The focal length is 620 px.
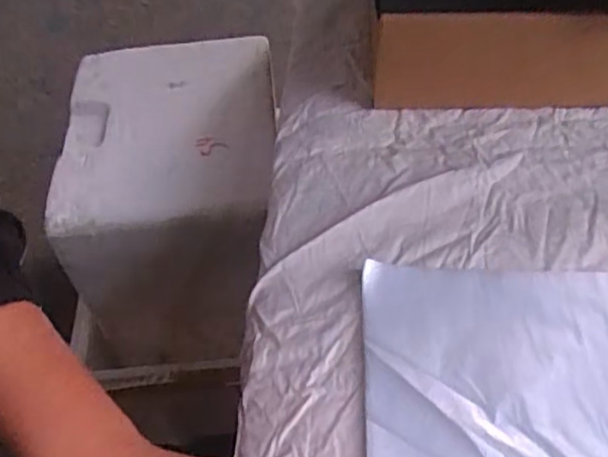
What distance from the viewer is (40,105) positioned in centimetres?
157.3

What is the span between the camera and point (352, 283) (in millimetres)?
425

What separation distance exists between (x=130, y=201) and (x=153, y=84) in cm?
19.5

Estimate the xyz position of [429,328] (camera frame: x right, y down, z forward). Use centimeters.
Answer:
(7.8, 6.2, 38.9)

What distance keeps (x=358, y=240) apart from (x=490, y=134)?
0.496ft

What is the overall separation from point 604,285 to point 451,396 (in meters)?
0.134

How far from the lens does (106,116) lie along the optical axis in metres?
0.793

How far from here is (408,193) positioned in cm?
46.0

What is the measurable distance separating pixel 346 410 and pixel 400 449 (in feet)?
0.126

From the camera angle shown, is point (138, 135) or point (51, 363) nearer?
point (51, 363)

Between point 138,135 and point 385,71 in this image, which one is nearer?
point 385,71

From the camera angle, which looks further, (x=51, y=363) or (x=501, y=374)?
(x=501, y=374)

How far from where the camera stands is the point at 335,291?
0.423 m

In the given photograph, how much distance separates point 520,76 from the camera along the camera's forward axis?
494mm

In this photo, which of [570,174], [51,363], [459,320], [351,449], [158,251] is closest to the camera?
[51,363]

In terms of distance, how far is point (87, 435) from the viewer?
290 millimetres

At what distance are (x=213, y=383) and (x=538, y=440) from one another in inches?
20.52

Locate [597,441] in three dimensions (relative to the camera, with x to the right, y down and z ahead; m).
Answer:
(0.162, 0.117, 0.345)

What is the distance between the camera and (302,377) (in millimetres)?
383

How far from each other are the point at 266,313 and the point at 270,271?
0.032 metres

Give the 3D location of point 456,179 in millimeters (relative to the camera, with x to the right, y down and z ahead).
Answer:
(115, -37, 470)

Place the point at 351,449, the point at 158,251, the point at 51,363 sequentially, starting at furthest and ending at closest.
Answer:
the point at 158,251
the point at 351,449
the point at 51,363

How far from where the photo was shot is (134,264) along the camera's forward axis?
73.4 centimetres
